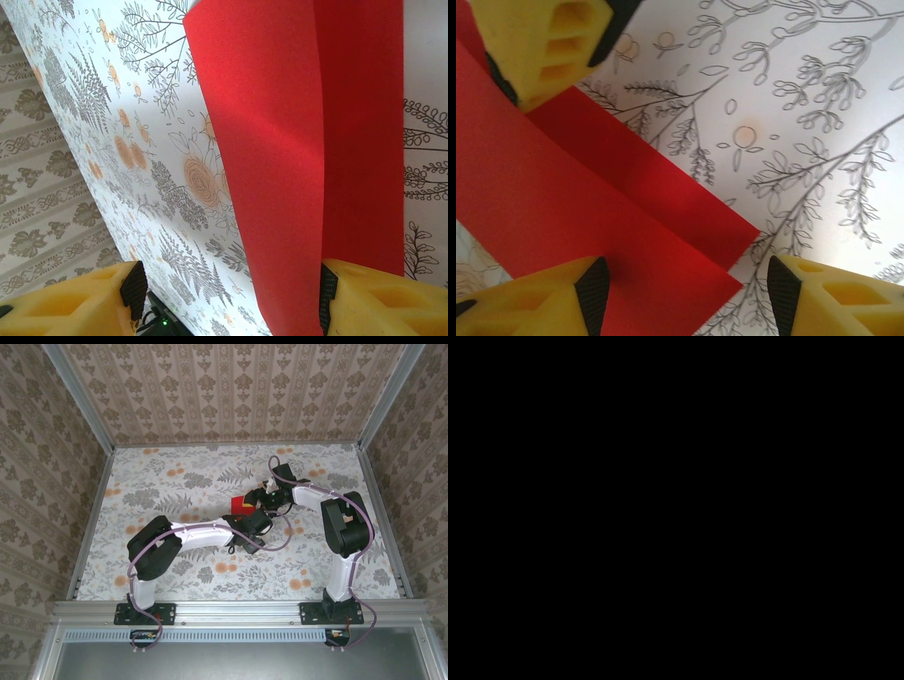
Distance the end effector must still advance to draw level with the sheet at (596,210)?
2.1 cm

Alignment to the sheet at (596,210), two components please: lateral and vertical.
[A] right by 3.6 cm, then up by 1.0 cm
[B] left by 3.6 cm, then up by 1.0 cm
B

